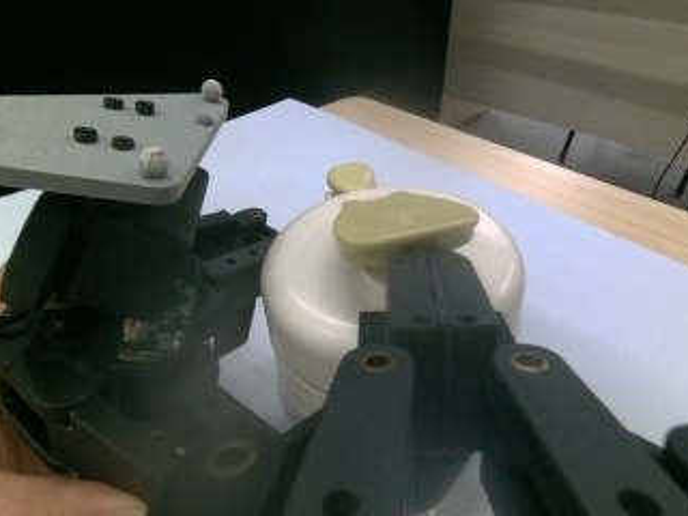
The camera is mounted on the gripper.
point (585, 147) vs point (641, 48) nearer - point (641, 48)
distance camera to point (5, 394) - 12.6 centimeters
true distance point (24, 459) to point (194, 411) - 5.2 centimeters
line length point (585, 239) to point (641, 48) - 114.2 centimeters
